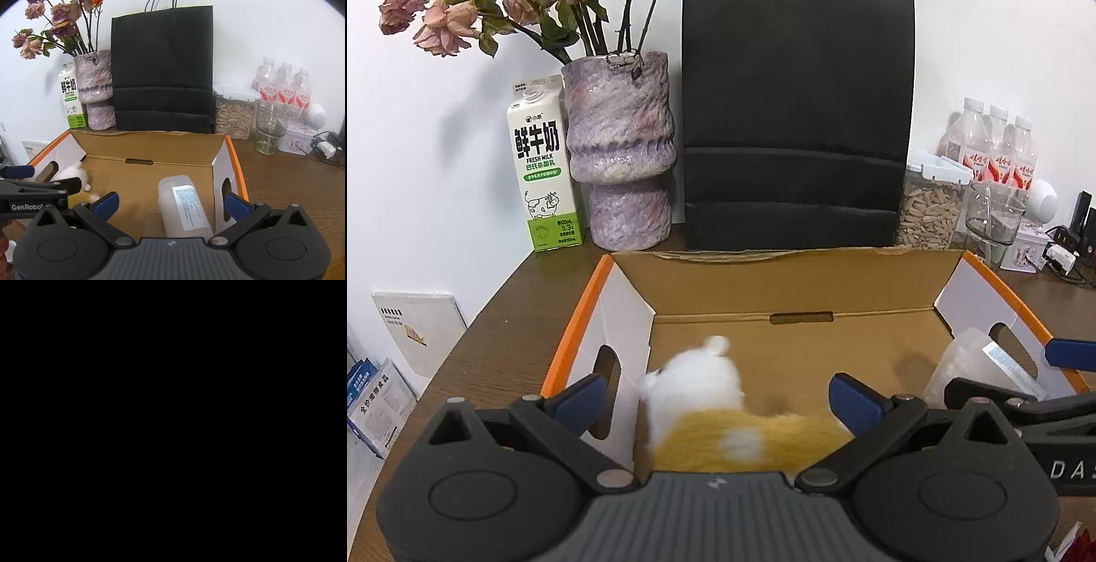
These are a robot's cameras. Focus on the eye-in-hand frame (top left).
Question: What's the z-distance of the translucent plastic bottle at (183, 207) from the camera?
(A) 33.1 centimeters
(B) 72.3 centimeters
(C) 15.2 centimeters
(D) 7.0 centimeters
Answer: C

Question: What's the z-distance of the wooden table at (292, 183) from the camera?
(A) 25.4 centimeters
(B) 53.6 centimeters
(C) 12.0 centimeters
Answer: A

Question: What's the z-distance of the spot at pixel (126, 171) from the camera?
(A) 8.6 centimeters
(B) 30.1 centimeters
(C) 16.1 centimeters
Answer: B

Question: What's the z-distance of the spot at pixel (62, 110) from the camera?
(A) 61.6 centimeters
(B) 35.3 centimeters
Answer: A

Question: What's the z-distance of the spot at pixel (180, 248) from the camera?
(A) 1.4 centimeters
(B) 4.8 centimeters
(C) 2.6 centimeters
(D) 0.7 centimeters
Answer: B

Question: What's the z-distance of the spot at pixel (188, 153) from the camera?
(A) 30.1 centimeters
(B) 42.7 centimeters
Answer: A

